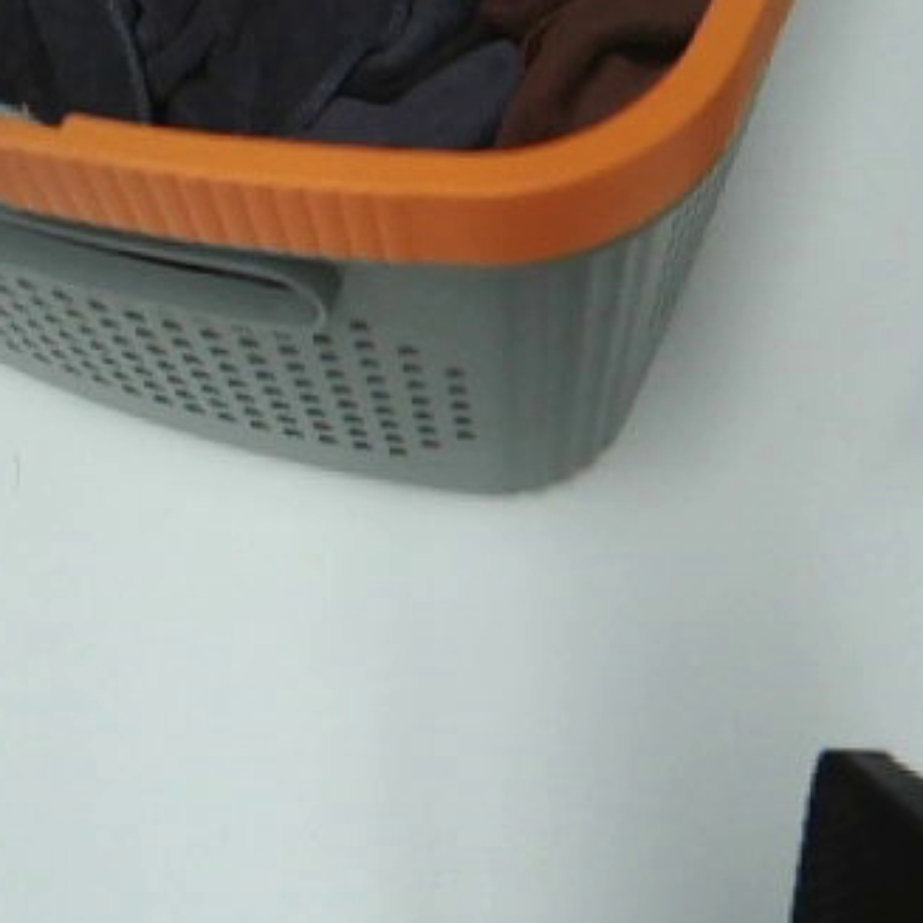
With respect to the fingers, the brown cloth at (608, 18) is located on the right.
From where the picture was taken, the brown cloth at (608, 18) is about 37.1 centimeters away.
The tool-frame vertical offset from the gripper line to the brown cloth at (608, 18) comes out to 5.8 centimeters up.
